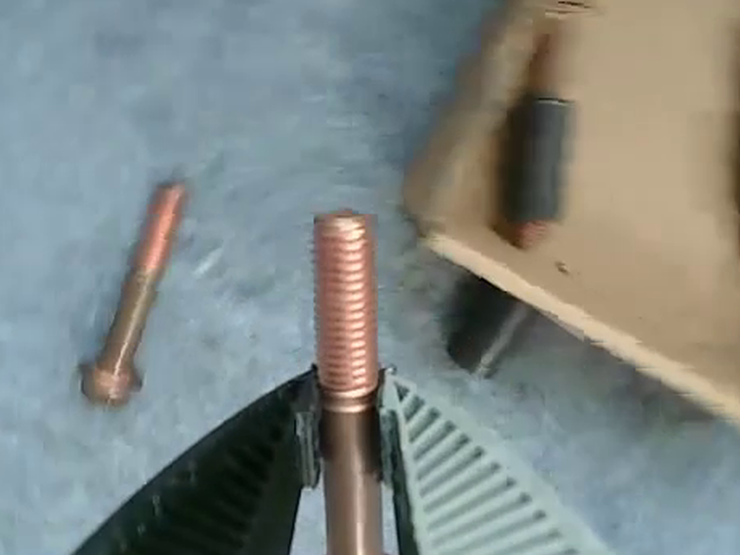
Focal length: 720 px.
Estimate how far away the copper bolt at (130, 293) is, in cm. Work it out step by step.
Real size ≈ 6.9 cm
Edges: (104, 405), (153, 196)
Size in the image = √((153 − 104)² + (405 − 196)²) = 215 px
Distance = focal length × real size ÷ size in the image = 720 × 6.9 ÷ 215 = 23.1 cm
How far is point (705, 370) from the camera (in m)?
0.261
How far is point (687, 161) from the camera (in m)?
0.241
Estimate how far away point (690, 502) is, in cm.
28.0
